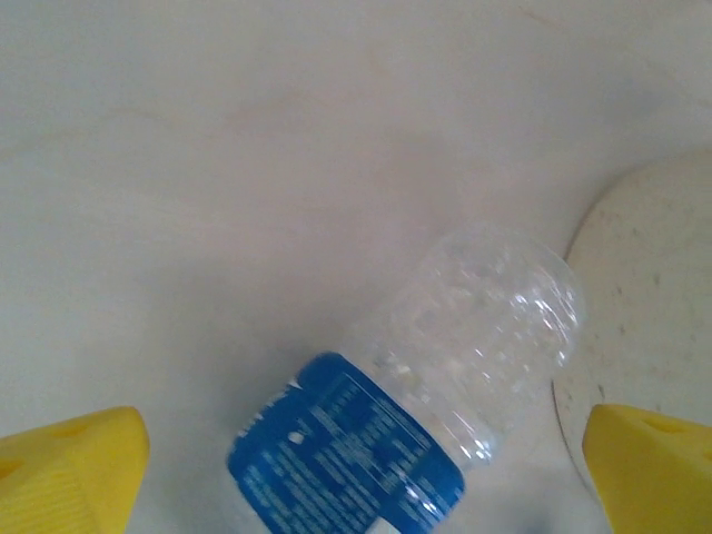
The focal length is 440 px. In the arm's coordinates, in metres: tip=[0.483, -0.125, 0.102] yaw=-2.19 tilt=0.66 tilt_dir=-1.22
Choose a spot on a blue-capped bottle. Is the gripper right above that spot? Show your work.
Blue-capped bottle: pixel (364, 447)
Going straight down, the gripper lands at: (318, 400)
Error right in the picture ≈ 0.011 m
Error up in the picture ≈ -0.012 m
Picture right, in the arm's axes = (cos(yaw), sin(yaw)) = (cos(-2.19), sin(-2.19)) = (-0.580, -0.814)
Picture up, in the arm's axes = (-sin(yaw), cos(yaw)) = (0.814, -0.580)
Move = error right × picture right + error up × picture up = 0.011 × (-0.580, -0.814) + (-0.012) × (0.814, -0.580) = (-0.016, -0.002) m
Target = tip + move = (0.483, -0.125) + (-0.016, -0.002) = (0.467, -0.127) m
Distance to move = √((-0.016)² + (-0.002)²) = 0.016 m
Lined up (within 0.02 m)? 0.016 < 0.02, so yes
